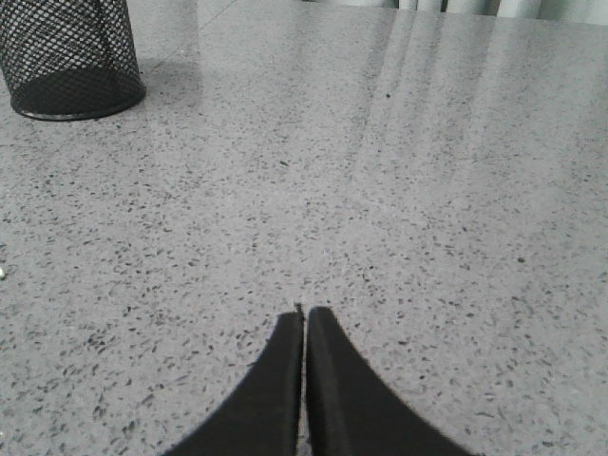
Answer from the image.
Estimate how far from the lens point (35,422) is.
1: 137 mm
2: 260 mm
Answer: 1
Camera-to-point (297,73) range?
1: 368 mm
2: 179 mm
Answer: 1
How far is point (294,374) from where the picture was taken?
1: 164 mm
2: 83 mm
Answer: 2
